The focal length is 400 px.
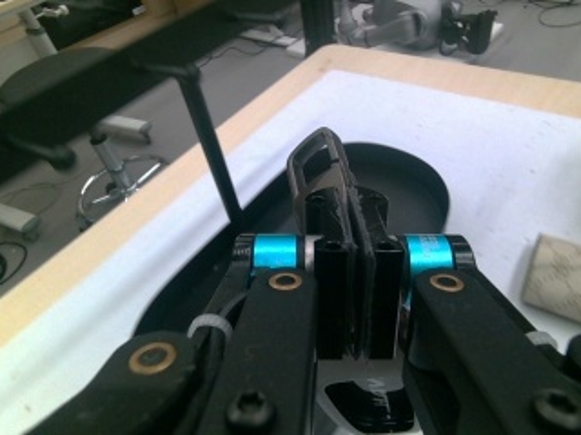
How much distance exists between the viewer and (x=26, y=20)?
4.778 feet

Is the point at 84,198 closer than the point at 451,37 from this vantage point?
Yes

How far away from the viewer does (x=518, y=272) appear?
28.8cm

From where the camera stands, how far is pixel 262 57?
6.943ft

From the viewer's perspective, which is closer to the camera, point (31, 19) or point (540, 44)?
point (31, 19)

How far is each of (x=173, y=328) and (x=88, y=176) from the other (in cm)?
148.0

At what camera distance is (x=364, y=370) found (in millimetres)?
91

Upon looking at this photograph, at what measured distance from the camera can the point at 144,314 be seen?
276mm

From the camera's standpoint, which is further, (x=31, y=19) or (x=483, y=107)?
(x=31, y=19)

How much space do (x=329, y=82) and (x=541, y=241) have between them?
34.5 centimetres

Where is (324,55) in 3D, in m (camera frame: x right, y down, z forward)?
(0.053, -0.253, 0.611)

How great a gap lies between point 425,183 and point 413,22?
1566mm

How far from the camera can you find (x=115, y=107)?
0.187 meters

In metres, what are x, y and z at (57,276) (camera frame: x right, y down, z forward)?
(-0.208, 0.053, 0.361)

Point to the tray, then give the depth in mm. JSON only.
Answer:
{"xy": [418, 176], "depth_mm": 354}

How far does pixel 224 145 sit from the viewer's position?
1.523ft

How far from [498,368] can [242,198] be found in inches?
13.72

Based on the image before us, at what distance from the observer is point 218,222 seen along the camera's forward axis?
37.2 cm
